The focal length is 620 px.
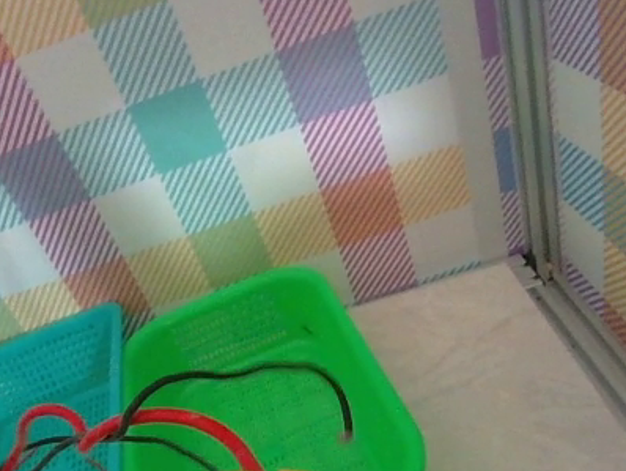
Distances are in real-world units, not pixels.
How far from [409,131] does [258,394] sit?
35.9cm

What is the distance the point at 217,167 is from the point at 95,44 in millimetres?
189

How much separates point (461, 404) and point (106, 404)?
1.486ft

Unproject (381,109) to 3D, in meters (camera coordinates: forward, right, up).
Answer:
(0.729, 0.077, 0.143)

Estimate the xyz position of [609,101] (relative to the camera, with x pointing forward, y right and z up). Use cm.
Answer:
(60.0, 27.1, 12.2)

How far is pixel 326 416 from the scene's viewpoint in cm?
67.1

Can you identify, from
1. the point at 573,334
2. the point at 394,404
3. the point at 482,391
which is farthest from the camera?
the point at 573,334

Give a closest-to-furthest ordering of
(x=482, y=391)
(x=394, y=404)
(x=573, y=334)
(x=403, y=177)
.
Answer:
(x=394, y=404) → (x=482, y=391) → (x=573, y=334) → (x=403, y=177)

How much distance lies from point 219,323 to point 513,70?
1.468 ft

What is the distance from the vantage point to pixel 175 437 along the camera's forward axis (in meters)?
0.695

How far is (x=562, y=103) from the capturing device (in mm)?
693

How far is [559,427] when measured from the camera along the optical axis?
0.597 m

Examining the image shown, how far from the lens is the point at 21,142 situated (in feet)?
2.229

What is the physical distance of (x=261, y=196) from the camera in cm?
75.9

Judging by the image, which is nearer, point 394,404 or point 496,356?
point 394,404

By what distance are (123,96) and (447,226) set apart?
431mm

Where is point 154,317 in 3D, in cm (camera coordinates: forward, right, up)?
(82.1, -21.5, -11.1)

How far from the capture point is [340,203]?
780mm

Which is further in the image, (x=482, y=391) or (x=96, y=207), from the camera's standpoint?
(x=96, y=207)

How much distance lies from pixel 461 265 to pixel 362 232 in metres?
0.151

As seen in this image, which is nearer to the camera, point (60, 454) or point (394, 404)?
point (394, 404)

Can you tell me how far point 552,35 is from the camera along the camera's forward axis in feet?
2.189

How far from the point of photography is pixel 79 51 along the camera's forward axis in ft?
2.111
